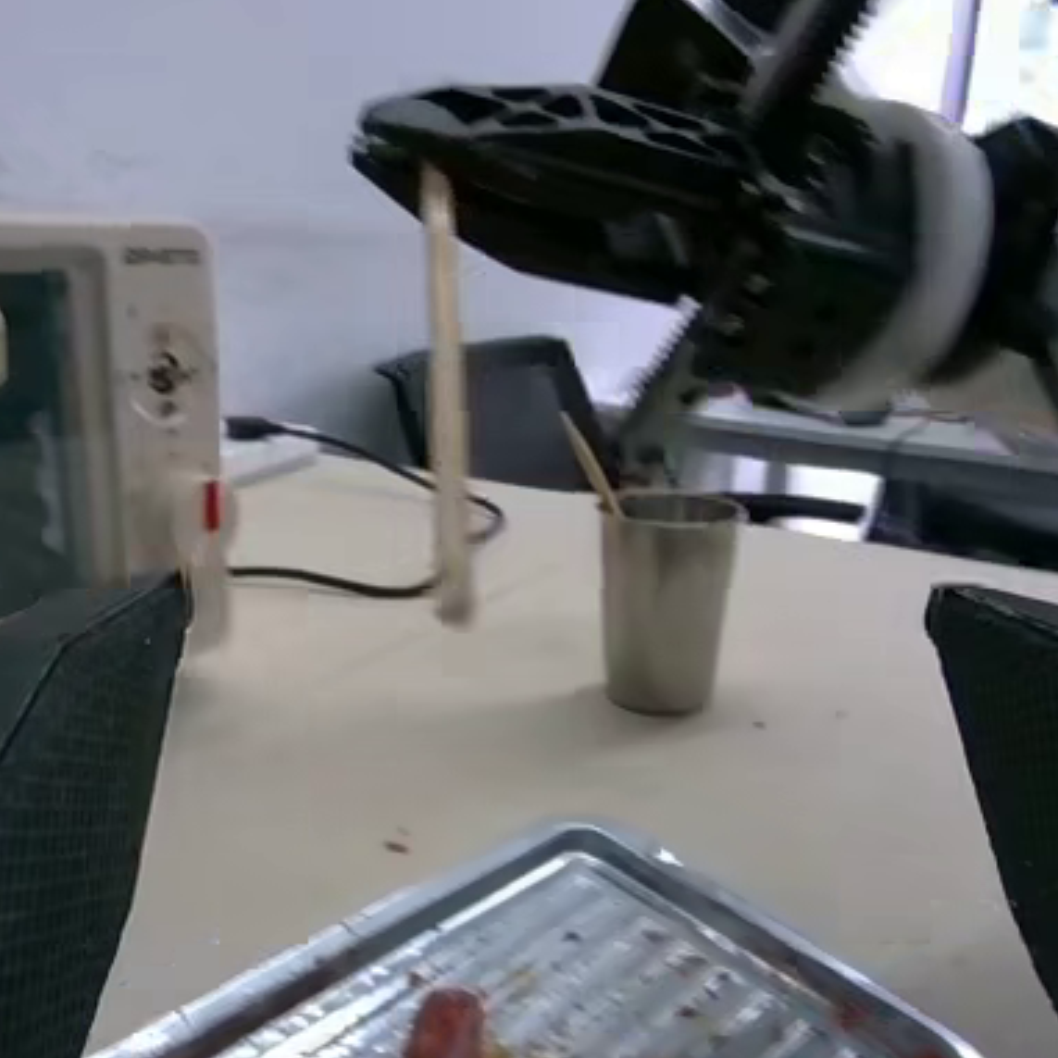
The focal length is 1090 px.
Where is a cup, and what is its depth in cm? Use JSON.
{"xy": [667, 545], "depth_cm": 44.4}
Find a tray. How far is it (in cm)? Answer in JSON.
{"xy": [687, 1056], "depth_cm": 26.2}
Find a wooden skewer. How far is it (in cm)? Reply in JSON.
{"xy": [445, 398], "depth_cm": 18.9}
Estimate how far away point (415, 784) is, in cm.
39.5
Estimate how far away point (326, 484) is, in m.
0.89
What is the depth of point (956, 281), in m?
0.22
